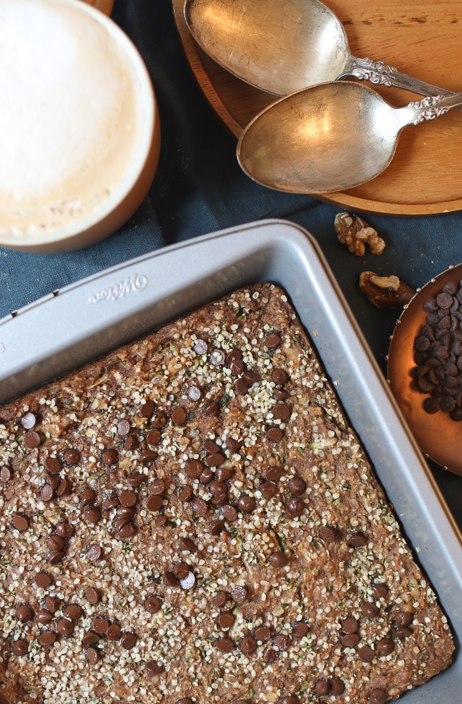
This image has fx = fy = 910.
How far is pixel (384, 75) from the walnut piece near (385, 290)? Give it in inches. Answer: about 4.1 inches
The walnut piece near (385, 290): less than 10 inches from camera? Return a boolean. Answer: false
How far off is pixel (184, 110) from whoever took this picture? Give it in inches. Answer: about 17.4 inches
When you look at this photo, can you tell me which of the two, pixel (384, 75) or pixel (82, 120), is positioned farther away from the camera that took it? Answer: pixel (384, 75)
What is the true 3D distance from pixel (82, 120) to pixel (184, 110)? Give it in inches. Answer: about 3.8 inches
